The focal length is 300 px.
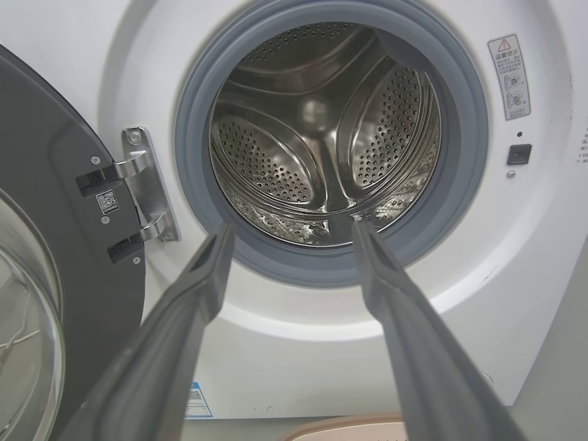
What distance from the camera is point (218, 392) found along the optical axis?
520mm

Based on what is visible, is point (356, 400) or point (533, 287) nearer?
point (533, 287)

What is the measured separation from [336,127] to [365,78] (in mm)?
120

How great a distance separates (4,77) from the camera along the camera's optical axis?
21.5 cm

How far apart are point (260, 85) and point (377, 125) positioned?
11.08 inches

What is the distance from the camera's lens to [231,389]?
516 mm

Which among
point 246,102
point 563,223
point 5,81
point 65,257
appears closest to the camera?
point 5,81

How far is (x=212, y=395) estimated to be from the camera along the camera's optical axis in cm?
52.5

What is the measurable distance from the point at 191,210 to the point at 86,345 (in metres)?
0.174

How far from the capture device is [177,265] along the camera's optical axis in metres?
0.406

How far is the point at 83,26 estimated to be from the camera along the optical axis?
0.865 ft

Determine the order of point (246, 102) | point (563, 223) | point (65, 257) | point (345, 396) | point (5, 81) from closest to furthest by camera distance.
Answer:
point (5, 81), point (65, 257), point (563, 223), point (345, 396), point (246, 102)

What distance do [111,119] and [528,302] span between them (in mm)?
558

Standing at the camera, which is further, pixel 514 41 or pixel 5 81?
pixel 514 41

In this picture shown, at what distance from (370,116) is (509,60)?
1.373 ft

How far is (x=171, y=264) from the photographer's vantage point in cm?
40.5

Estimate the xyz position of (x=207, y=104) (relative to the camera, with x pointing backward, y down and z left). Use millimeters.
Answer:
(-311, -121, 90)

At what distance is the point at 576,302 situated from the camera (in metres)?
0.721

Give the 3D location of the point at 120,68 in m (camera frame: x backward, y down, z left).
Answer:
(-0.291, -0.150, 0.171)

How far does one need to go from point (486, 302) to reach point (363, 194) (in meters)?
0.430

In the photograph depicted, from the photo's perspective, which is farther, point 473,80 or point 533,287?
point 533,287

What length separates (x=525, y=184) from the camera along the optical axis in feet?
1.108

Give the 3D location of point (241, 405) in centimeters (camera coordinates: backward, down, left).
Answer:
(-54.0, 32.7, 9.3)
